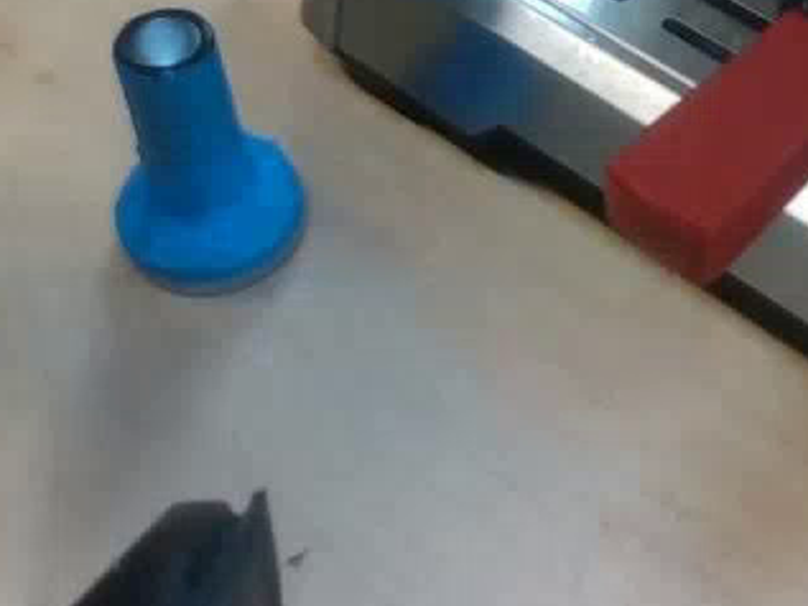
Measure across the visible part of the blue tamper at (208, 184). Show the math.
Actual size ≈ 7.4 cm
Edge pixels: (206, 20), (210, 293)
Size in the image = √((210 − 206)² + (293 − 20)²) = 273 px
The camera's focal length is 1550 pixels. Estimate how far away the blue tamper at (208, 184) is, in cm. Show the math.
Distance = focal length × actual size / size in the image = 1550 × 7.4 / 273 = 42.0 cm
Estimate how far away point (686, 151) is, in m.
0.24
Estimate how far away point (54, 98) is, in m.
0.47
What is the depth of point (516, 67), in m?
0.40
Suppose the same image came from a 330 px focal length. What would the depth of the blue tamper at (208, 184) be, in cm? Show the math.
Distance = focal length × actual size / size in the image = 330 × 7.4 / 273 = 8.9 cm
